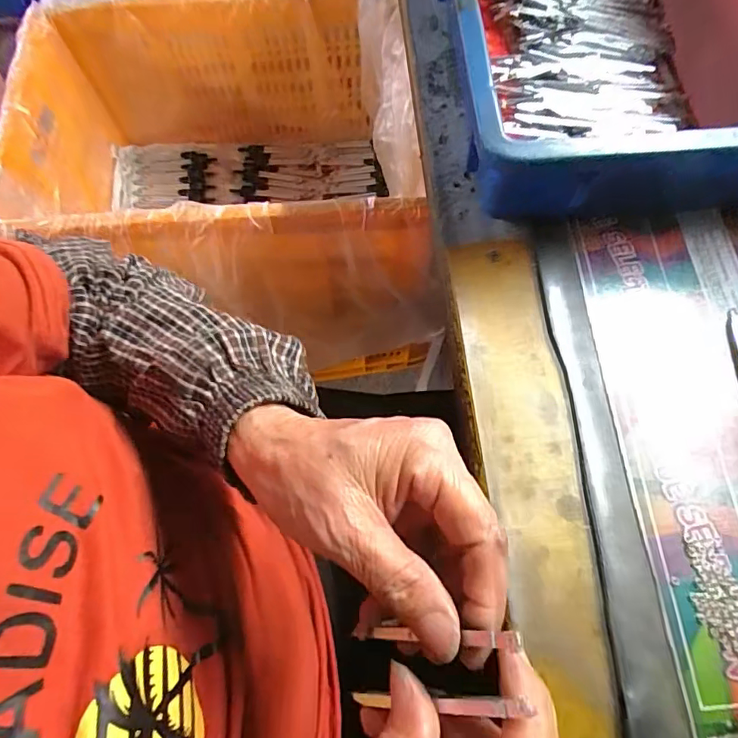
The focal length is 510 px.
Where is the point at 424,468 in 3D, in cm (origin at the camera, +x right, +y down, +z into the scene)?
(2.0, 3.6, 18.7)

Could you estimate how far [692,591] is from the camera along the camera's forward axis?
0.856ft

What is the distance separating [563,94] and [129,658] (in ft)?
1.381

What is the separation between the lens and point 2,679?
0.186 metres

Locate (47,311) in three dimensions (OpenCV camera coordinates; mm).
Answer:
(-181, -32, 282)

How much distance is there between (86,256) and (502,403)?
270mm

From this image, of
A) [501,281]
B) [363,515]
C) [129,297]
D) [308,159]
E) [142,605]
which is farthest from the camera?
[308,159]

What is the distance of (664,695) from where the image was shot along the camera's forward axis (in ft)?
0.796

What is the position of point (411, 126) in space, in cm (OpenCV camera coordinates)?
(4.7, -27.2, 56.9)

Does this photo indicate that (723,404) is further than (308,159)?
No

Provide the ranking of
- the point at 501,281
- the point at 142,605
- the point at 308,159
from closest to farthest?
the point at 142,605, the point at 501,281, the point at 308,159

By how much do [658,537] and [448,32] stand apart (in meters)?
0.400

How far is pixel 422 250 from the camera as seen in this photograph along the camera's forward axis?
578mm

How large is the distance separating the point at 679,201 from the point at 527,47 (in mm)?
160

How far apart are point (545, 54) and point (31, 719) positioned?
0.480 m

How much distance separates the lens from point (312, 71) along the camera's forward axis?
0.716m

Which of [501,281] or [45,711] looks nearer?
[45,711]

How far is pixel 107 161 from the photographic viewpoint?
0.772 m

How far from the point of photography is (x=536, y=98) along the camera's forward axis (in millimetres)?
358

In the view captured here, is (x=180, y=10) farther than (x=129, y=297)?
Yes

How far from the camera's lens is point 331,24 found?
0.650 meters

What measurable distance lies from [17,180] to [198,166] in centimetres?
30.6

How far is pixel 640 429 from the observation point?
0.294 meters
